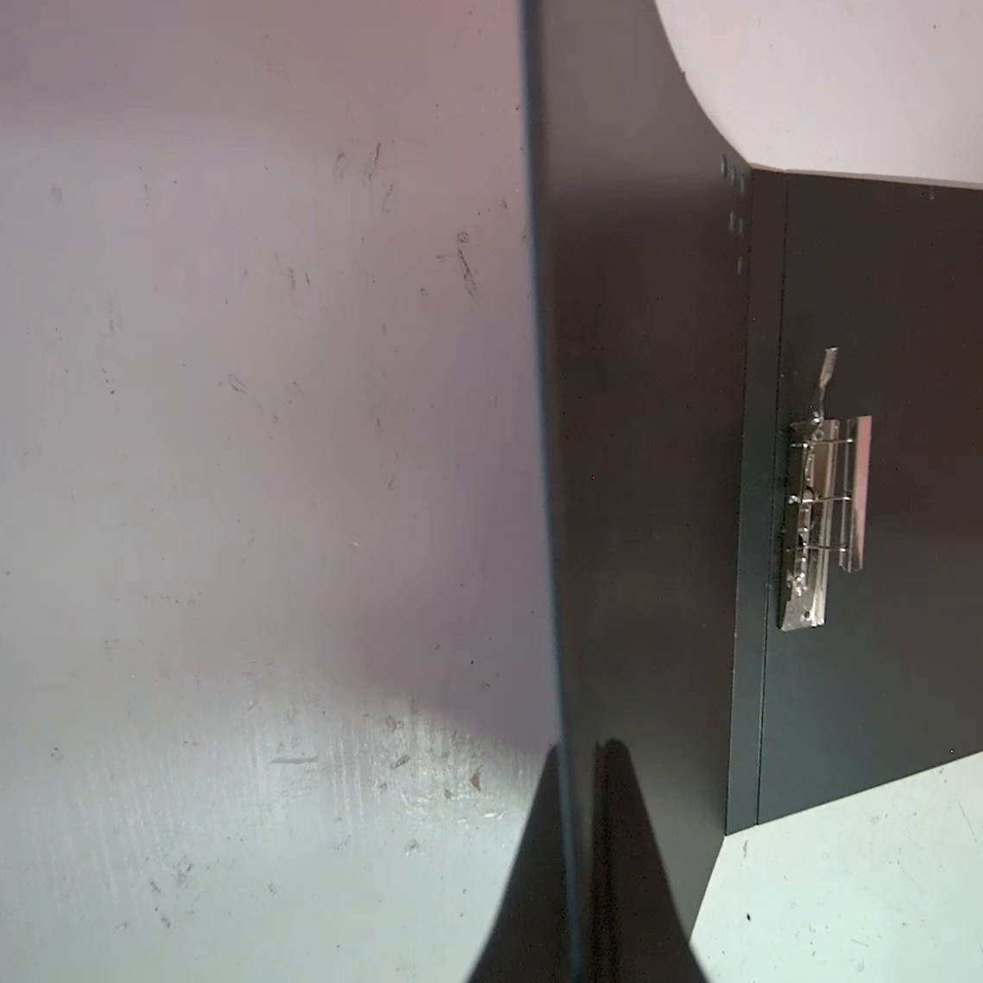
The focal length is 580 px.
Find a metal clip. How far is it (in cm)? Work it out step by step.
Position in the image: (824, 439)
Opposite edges: (818, 626), (835, 347)
Size in the image = √((835 - 818)² + (626 - 347)²) = 280 px
Real size ≈ 13.2 cm
Depth = focal length · real size / size in the image = 580 · 13.2 / 280 = 27.3 cm
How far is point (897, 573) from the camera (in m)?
0.32
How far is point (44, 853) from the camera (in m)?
0.20
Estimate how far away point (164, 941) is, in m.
0.21
